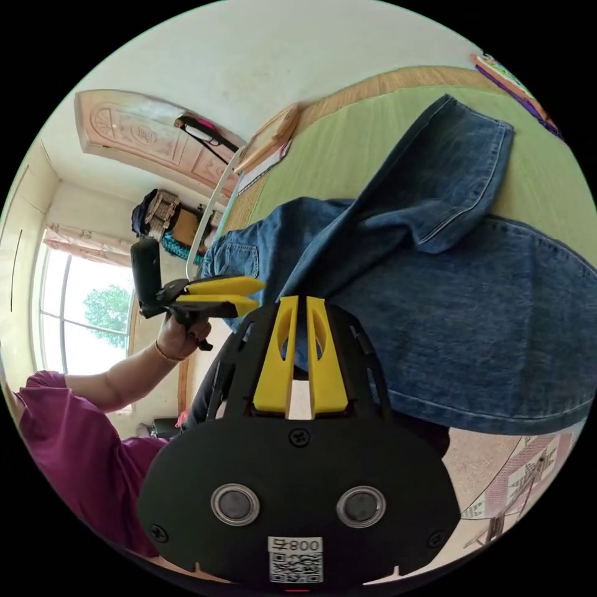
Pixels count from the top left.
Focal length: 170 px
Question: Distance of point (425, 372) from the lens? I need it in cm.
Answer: 15.0 cm

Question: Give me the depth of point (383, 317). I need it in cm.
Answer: 19.7 cm

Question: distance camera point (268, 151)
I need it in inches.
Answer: 20.7 in

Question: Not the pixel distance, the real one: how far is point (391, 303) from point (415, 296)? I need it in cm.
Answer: 3.0 cm

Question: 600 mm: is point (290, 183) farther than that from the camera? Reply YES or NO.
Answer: NO

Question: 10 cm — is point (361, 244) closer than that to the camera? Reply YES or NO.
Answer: NO

